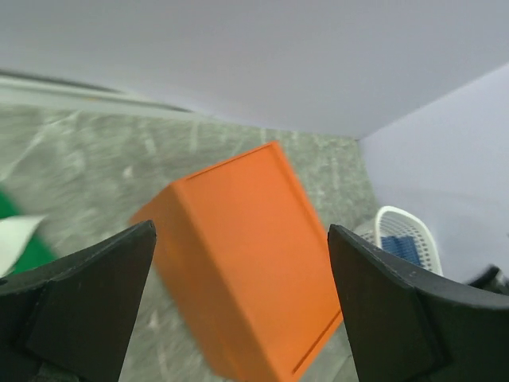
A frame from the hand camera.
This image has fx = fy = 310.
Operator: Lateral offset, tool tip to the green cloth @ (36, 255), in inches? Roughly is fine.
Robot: Roughly 9in to the left.
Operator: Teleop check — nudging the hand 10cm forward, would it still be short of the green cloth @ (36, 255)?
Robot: no
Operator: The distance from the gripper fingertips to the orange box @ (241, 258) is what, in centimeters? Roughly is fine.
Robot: About 17cm straight-line.
